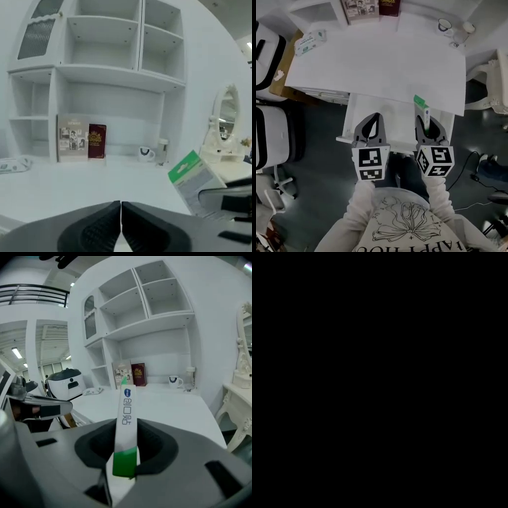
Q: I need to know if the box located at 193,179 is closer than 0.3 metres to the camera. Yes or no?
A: yes
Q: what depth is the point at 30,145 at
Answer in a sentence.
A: The camera's distance to the point at 30,145 comes out to 0.626 metres.
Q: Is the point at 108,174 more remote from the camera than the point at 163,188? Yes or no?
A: yes
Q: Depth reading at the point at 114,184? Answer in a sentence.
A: Seen from the camera, the point at 114,184 lies at a depth of 0.409 metres.
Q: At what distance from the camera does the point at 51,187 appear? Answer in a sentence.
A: Relative to the camera, the point at 51,187 sits at a depth of 0.319 metres.
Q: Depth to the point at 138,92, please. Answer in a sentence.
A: Measured from the camera, the point at 138,92 is 0.811 metres away.
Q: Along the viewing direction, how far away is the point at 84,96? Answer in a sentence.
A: The camera is separated from the point at 84,96 by 0.743 metres.
